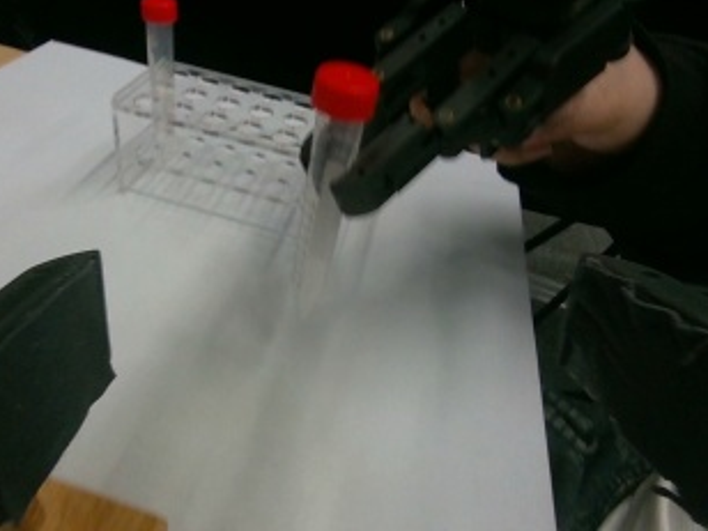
(1) I need the width of the red cap seen at (345, 81). I need it in inches. Reply in plain English.
Solution: It measures about 0.8 inches.
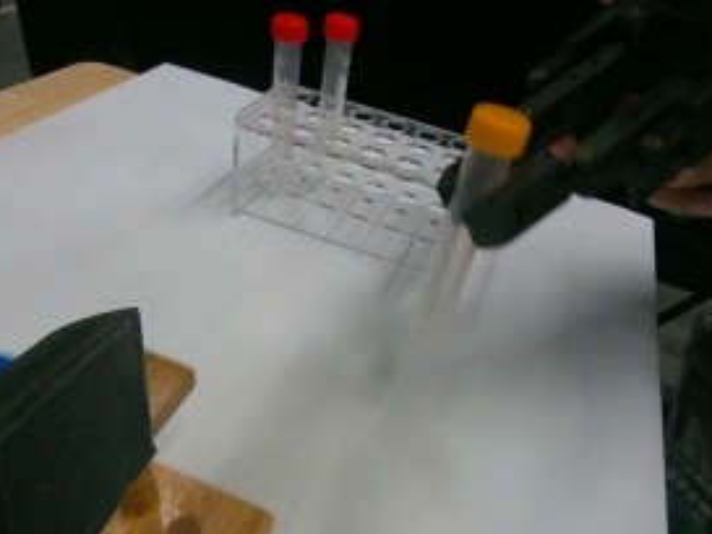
(2) I need the width of the orange cap seen at (496, 131). I need it in inches. Reply in plain English.
Solution: It measures about 0.8 inches.
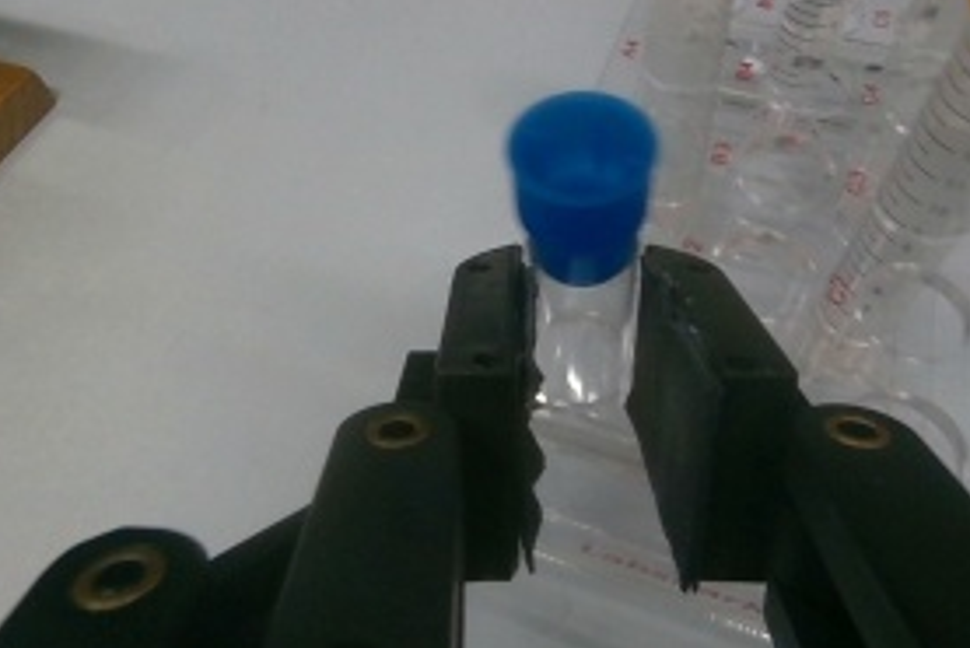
(3) I need the width of the blue cap. I need it in inches. Reply in plain English.
Solution: It measures about 0.5 inches.
